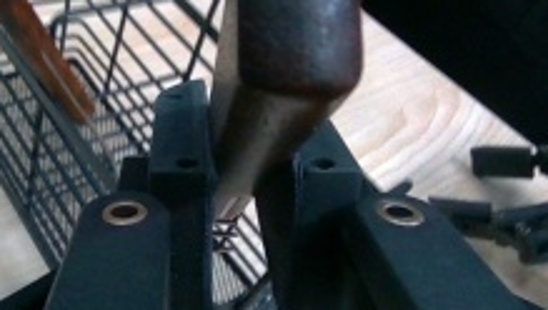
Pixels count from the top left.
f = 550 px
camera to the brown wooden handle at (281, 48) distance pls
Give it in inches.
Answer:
Approx. 2 inches
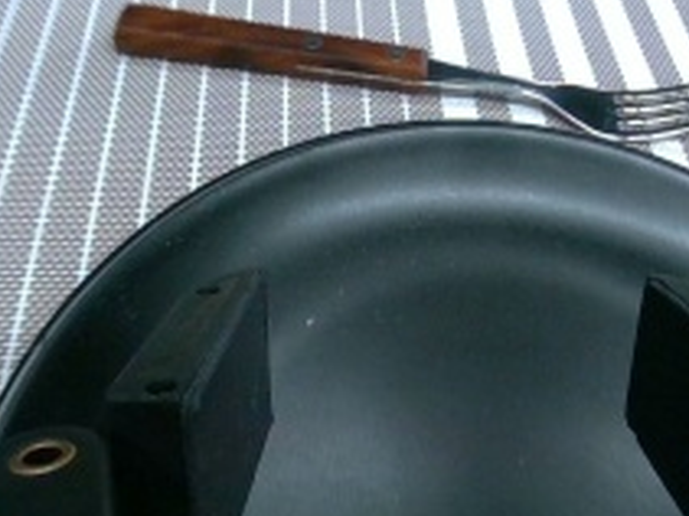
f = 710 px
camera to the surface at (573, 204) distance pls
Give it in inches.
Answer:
Approx. 7 inches
